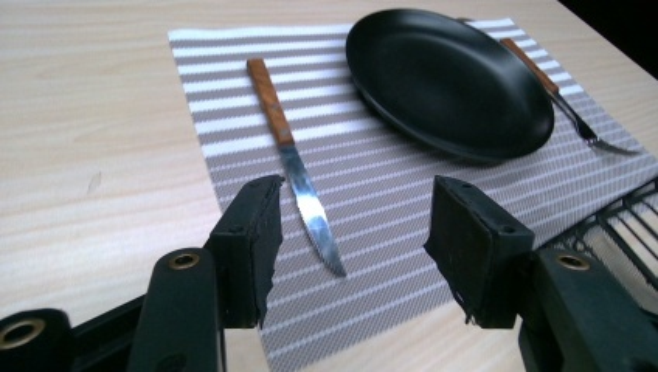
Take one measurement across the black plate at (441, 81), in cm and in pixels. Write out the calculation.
True span ≈ 20.6 cm
Opposite edges: (349, 35), (549, 135)
Span in pixels = √((549 - 349)² + (135 - 35)²) = 224 px
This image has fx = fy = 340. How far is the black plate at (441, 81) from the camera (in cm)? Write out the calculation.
Distance = focal length × true span / span in pixels = 340 × 20.6 / 224 = 31.3 cm
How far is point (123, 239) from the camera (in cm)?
19.9
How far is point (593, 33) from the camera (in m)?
0.518
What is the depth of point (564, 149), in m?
0.339
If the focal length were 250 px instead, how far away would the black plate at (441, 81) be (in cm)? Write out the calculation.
Distance = focal length × true span / span in pixels = 250 × 20.6 / 224 = 23.0 cm
